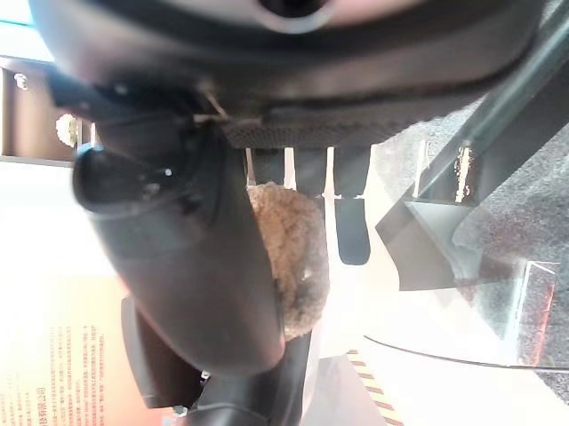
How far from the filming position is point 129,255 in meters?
0.060

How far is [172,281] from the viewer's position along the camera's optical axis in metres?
0.065

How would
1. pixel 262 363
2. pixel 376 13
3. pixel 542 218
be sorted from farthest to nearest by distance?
pixel 542 218 → pixel 262 363 → pixel 376 13

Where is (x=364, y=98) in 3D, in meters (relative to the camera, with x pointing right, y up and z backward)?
(0.016, 0.024, -0.053)

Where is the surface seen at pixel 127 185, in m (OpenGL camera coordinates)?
(-0.033, 0.008, -0.057)

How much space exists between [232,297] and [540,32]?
0.320 metres

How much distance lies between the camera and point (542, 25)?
0.699 ft

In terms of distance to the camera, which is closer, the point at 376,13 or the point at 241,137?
the point at 376,13

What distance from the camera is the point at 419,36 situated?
1.65 inches

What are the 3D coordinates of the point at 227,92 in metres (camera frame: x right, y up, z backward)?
(-0.011, 0.025, -0.051)

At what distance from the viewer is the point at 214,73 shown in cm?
4.7

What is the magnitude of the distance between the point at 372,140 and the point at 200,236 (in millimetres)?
55

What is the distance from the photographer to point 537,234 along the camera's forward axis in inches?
21.13

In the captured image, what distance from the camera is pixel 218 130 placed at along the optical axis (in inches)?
2.41

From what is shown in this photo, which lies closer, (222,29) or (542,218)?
(222,29)

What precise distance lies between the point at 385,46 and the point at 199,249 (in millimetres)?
53

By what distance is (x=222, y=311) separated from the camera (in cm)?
7.4

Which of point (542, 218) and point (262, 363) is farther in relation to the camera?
point (542, 218)

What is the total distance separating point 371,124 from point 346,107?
11 mm

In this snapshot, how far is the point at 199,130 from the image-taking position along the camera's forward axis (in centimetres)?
5.8

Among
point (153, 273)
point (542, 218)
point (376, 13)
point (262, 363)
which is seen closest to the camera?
point (376, 13)

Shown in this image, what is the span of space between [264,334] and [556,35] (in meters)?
0.317

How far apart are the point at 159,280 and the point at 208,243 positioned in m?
0.016
